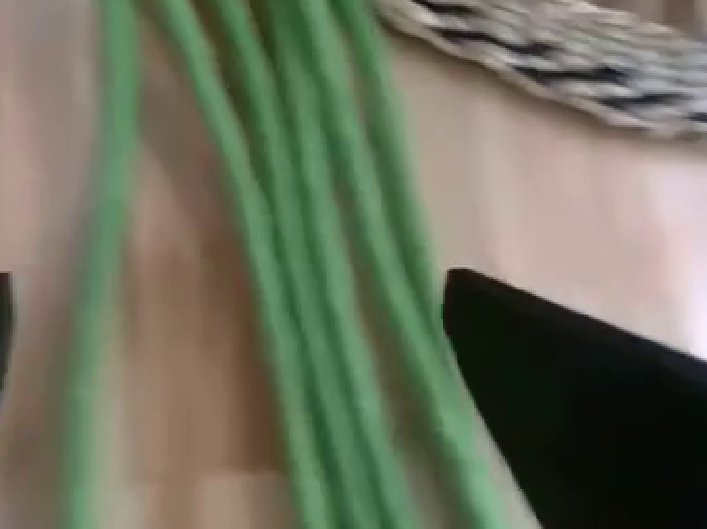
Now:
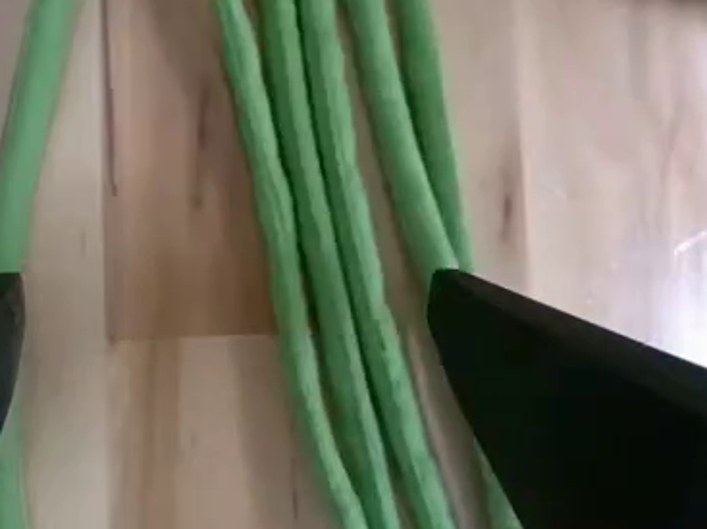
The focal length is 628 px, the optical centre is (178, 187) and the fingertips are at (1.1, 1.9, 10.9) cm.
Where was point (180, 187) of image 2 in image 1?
[194, 338]
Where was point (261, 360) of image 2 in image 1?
[270, 496]
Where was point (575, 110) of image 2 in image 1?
[550, 250]
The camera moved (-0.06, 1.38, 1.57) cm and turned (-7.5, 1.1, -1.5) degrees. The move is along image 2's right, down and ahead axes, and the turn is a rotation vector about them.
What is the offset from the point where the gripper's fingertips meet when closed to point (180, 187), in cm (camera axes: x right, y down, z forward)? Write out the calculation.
Match in image 1: (194, 338)
Lens distortion: small
Without the rotation = (194, 338) rotated by (7.5, -1.1, 1.5) degrees = (179, 253)
Parallax in y = 253 - 187 = 66 px
Pixels from centre = 253 - 187 = 66 px
Depth = (focal length · move down - pixels from centre · move ahead) / parallax = (628 · 1.38 - 66 · 1.57) / 66 = (866.64 - 103.62) / 66 = 763.02 / 66 = 11.6 cm
Right of the camera = (x - centre x) · depth / focal length = (180 - 178) · 11.6 / 628 = 0.0 cm
Down from the camera = (y - centre y) · depth / focal length = (187 - 187) · 11.6 / 628 = 0.0 cm
Offset = (right, down, depth) - fingertips = (0.0, 0.0, 11.6) - (1.1, 1.9, 10.9) = (-1.1, -1.9, 0.7) cm
If I closed now, would that point be between the fingertips? maybe
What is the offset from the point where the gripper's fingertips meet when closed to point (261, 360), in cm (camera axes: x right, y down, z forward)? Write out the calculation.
Match in image 1: (270, 496)
Lens distortion: small
Without the rotation = (270, 496) rotated by (7.5, -1.1, 1.5) degrees = (247, 401)
Parallax in y = 401 - 360 = 41 px
Pixels from centre = 401 - 187 = 214 px
Depth = (focal length · move down - pixels from centre · move ahead) / parallax = (628 · 1.38 - 214 · 1.57) / 41 = (866.64 - 335.98) / 41 = 530.66 / 41 = 12.9 cm
Right of the camera = (x - centre x) · depth / focal length = (261 - 178) · 12.9 / 628 = 1.7 cm
Down from the camera = (y - centre y) · depth / focal length = (360 - 187) · 12.9 / 628 = 3.6 cm
Offset = (right, down, depth) - fingertips = (1.7, 3.6, 12.9) - (1.1, 1.9, 10.9) = (0.6, 1.7, 2.0) cm
If I closed now, would that point be between the fingertips? no
